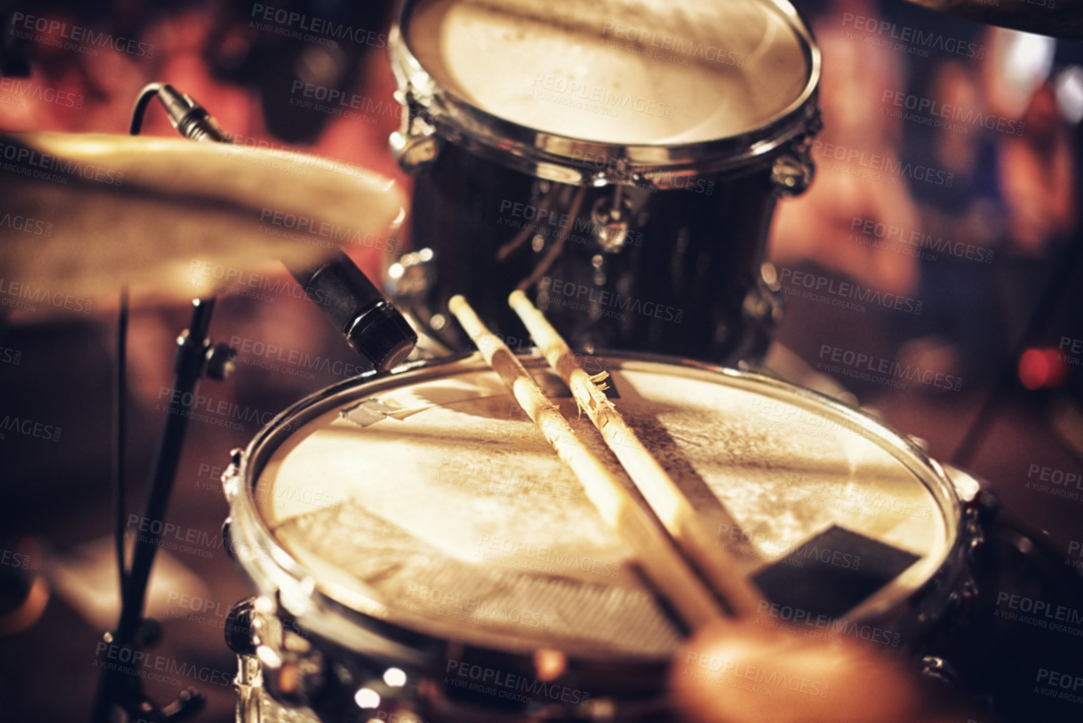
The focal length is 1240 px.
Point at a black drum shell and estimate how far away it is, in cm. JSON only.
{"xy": [642, 278], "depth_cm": 93.5}
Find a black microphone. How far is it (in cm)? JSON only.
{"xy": [324, 275], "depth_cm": 69.6}
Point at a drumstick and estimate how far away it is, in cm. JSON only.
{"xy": [597, 481], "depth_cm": 63.4}
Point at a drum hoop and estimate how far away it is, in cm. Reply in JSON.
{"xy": [417, 645], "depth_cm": 57.2}
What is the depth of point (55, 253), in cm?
54.7
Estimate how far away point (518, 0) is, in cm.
100.4
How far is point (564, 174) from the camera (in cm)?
87.5
